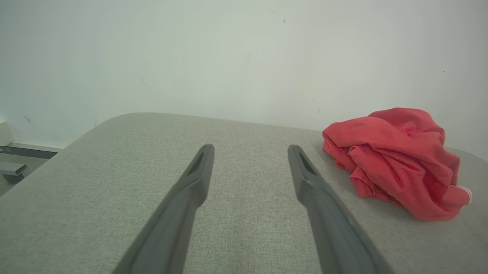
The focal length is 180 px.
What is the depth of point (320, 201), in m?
0.071
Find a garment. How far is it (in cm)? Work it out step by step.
Position in the image: (385, 145)
Endpoints: (365, 116), (446, 219)
Size in the image = √((446 − 365)² + (219 − 116)²) = 131 px
True size ≈ 18.2 cm
Depth = focal length × true size / size in the image = 180 × 18.2 / 131 = 25.0 cm
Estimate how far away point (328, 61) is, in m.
0.572
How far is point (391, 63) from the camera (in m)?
0.578
